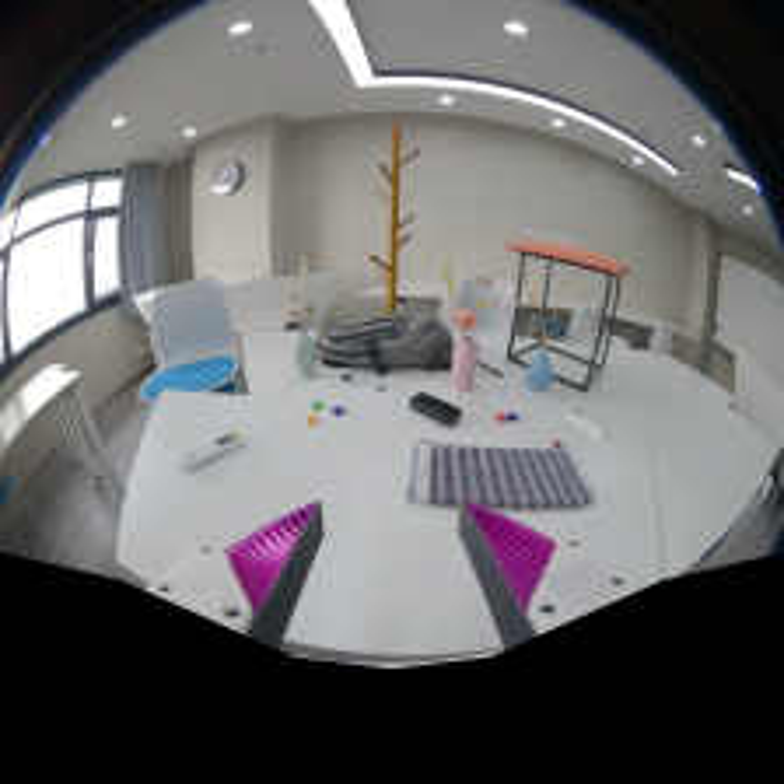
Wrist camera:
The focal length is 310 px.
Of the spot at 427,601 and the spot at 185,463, the spot at 185,463 is higher.
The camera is 39.9 cm above the table.
